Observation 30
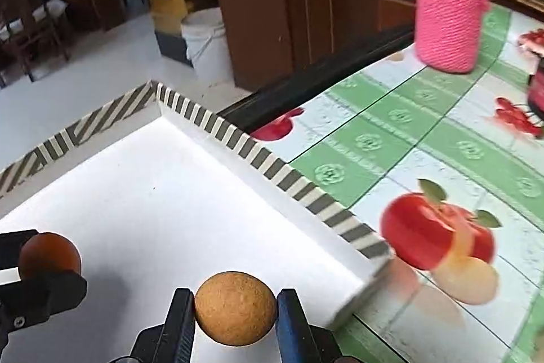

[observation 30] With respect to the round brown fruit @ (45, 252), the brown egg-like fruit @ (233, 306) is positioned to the right in the frame.
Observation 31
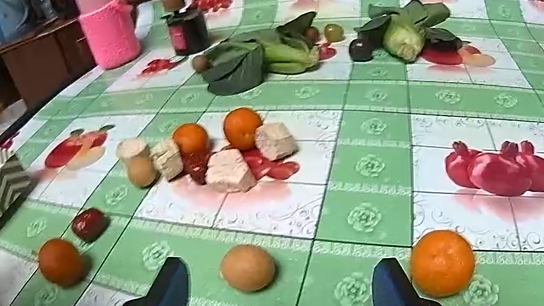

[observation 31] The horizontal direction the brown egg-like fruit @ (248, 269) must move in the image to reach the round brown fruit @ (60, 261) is left.
